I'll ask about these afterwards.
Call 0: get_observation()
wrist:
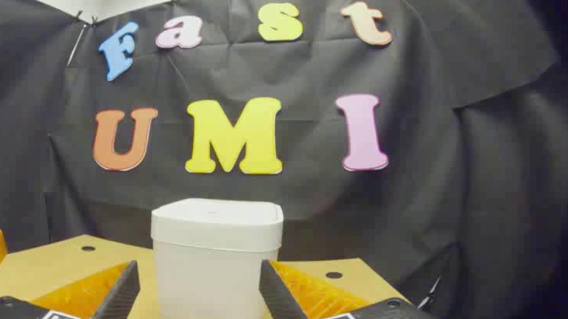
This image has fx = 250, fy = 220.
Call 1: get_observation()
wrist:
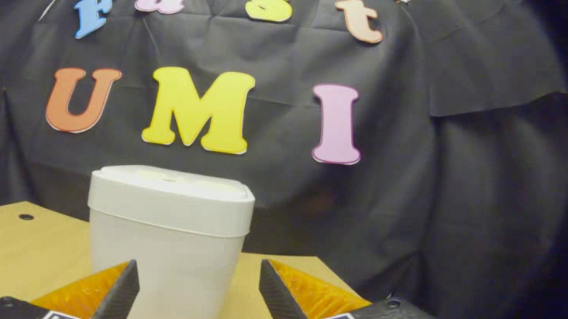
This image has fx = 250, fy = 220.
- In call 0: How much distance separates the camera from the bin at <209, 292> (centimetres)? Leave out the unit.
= 32.0
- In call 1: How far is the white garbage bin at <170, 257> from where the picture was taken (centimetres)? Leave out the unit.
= 23.3
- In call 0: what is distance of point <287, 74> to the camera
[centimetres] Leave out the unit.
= 91.1
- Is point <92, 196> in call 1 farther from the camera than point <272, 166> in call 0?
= no
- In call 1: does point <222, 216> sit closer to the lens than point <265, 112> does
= yes
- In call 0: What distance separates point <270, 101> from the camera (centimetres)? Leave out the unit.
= 88.8
